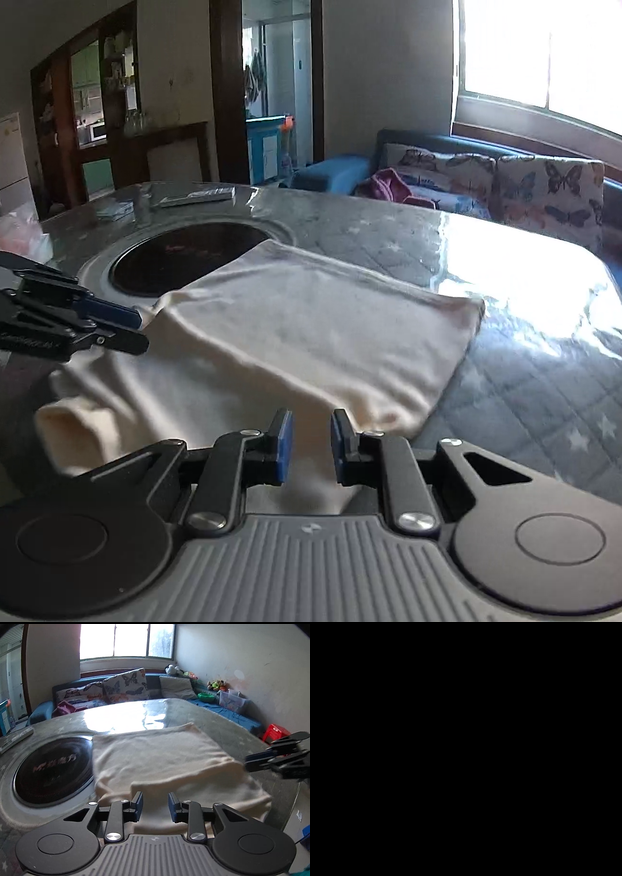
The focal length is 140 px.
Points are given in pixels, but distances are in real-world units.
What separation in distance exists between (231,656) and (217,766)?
2362 millimetres

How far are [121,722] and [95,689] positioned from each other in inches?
56.29

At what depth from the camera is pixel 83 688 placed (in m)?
1.390

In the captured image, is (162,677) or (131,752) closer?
(131,752)

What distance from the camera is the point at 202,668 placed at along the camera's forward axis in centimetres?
215.0

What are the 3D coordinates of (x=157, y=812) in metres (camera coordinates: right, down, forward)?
(0.003, 0.066, 0.176)

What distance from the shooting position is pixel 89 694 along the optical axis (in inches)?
57.17

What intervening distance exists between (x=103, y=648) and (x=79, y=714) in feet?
7.658

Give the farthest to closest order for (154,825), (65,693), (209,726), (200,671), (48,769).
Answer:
(200,671)
(65,693)
(209,726)
(48,769)
(154,825)

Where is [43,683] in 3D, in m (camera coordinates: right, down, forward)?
(-1.367, -0.951, 1.183)

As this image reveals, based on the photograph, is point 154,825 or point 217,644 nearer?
point 154,825

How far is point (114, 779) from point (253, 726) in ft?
5.681

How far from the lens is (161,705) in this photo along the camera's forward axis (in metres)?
0.600

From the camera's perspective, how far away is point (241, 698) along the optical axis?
157.8 cm

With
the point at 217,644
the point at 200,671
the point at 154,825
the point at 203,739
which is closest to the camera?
the point at 154,825

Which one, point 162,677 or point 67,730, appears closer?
point 67,730

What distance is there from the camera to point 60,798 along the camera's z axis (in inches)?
7.59

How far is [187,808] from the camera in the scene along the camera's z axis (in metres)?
0.106

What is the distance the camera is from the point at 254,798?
0.199 meters

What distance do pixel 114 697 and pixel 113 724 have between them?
1446 mm

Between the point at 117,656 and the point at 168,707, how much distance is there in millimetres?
2361

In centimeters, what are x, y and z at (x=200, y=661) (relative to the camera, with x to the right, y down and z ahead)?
(84.0, -182.6, 209.7)

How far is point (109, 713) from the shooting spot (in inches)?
19.35
